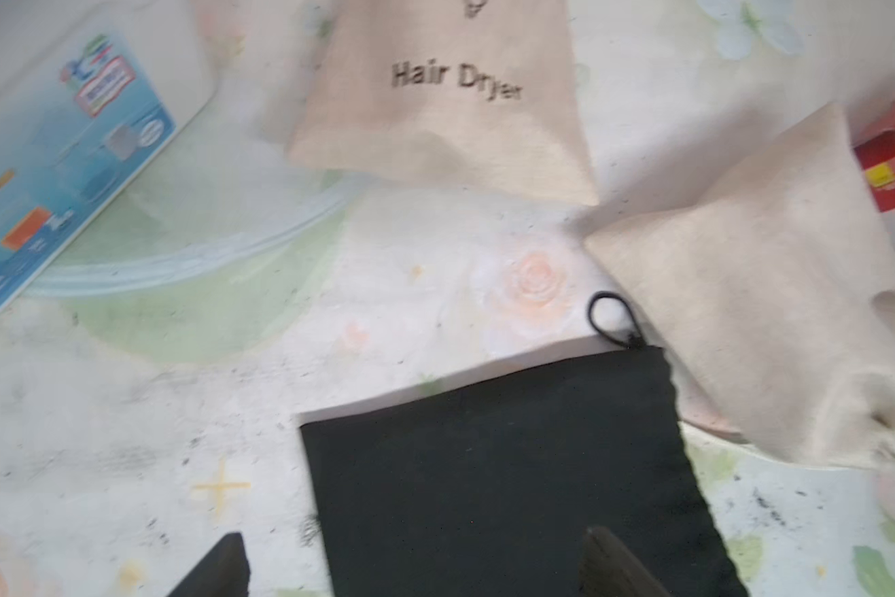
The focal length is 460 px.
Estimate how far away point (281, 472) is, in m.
0.28
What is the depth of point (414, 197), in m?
0.33
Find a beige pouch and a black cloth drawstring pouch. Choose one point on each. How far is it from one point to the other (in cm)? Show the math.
Beige pouch: pixel (768, 281), depth ≈ 27.1 cm
Black cloth drawstring pouch: pixel (465, 485), depth ≈ 29.1 cm
Difference across the image ≈ 21.6 cm
Depth difference = 29.1 - 27.1 = 2.0 cm
Distance = √(difference across the image² + depth difference²) = √(21.6² + 2.0²) = 21.7 cm
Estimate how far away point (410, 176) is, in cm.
29.6
